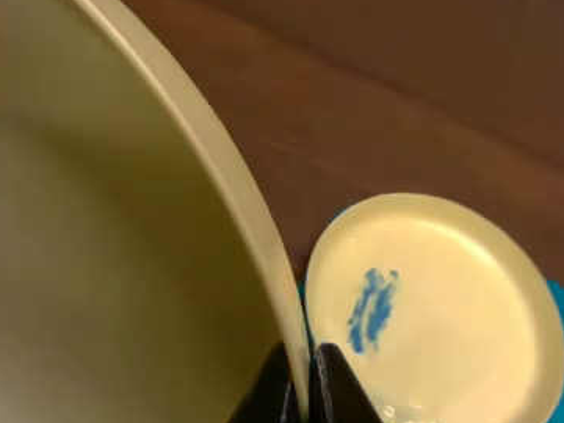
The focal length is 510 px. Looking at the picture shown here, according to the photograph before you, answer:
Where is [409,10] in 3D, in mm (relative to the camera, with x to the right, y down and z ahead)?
(125, -197, 481)

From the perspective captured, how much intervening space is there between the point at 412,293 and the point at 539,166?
246mm

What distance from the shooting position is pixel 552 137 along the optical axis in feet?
1.66

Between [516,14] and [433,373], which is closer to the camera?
[433,373]

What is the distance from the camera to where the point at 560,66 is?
0.46 metres

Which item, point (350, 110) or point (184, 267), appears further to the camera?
point (350, 110)

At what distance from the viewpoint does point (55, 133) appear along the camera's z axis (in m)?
0.11

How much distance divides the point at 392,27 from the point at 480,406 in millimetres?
357

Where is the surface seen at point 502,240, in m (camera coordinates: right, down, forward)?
(0.174, 0.023, 0.394)

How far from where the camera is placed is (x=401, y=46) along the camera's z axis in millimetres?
509

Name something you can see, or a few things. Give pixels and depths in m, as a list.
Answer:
- held plate (13, 220): 0.120 m
- smeared plate (434, 328): 0.358 m

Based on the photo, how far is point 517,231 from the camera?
0.45 m

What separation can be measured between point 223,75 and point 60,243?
400 millimetres

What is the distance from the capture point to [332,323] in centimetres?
33.8

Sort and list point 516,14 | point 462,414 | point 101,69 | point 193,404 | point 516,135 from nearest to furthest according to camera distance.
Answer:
1. point 101,69
2. point 193,404
3. point 462,414
4. point 516,14
5. point 516,135

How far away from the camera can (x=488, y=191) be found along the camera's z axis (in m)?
0.47

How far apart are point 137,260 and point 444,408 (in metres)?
0.28

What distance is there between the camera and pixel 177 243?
0.334 ft
